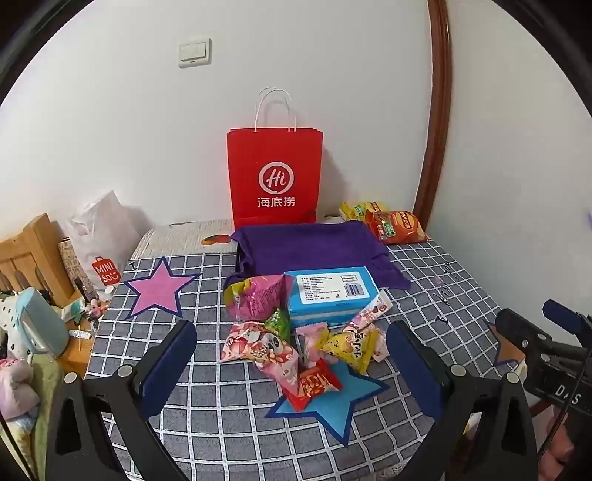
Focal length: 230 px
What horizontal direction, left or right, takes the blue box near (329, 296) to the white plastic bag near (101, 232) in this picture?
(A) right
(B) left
(B) left
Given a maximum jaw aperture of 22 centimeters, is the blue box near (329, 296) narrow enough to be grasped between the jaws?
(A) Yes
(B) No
(A) Yes
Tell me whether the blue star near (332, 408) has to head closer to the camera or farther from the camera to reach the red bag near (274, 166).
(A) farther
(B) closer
(A) farther
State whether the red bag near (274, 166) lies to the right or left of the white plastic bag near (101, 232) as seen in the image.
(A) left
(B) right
(B) right
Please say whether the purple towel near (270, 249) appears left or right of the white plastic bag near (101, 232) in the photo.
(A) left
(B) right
(B) right
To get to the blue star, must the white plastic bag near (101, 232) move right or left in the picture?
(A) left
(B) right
(B) right
